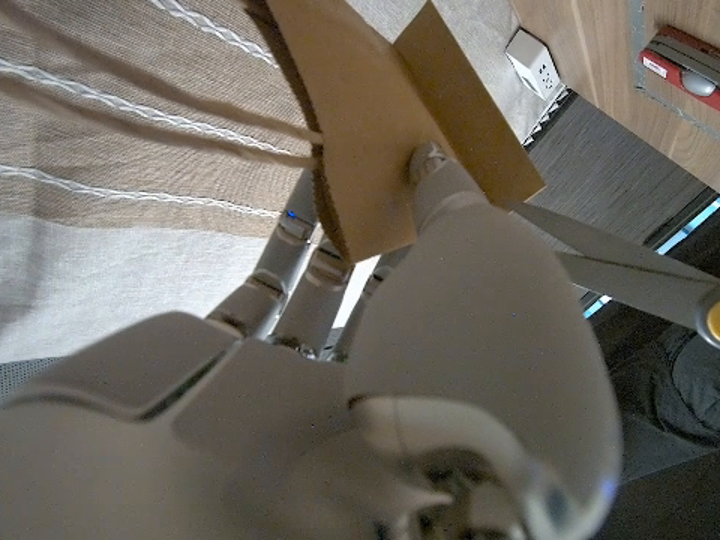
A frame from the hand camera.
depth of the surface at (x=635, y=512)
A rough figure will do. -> Around 151 centimetres.
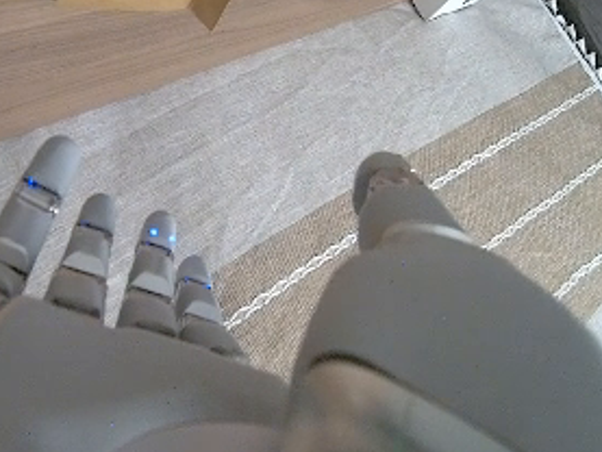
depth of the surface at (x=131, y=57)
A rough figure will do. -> Around 49 centimetres.
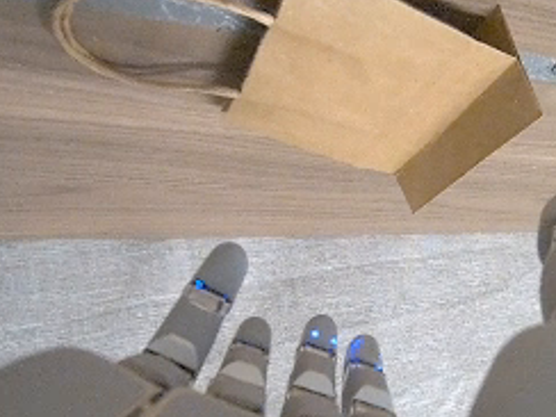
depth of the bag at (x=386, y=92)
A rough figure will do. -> Around 28 centimetres.
